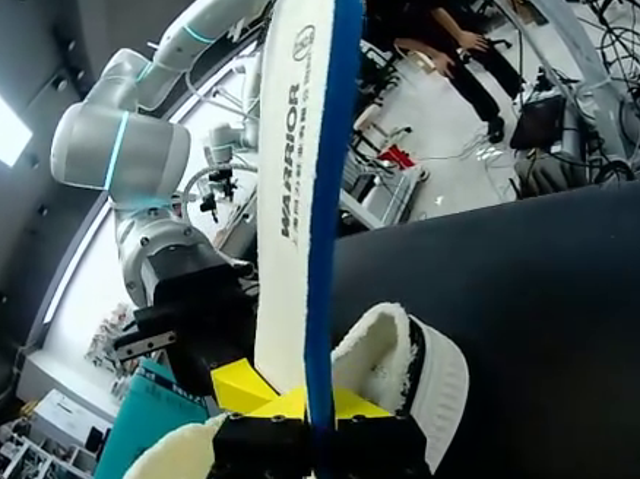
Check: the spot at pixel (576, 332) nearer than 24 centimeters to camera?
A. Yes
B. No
A
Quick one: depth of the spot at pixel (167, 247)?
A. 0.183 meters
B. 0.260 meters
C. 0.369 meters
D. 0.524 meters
B
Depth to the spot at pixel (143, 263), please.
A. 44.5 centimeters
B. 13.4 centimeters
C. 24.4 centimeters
C
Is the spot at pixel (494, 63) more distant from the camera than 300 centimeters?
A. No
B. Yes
A
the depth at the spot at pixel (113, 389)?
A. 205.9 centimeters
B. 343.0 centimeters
B
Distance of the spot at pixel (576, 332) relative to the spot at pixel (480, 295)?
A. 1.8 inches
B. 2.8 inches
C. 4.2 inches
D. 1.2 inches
B
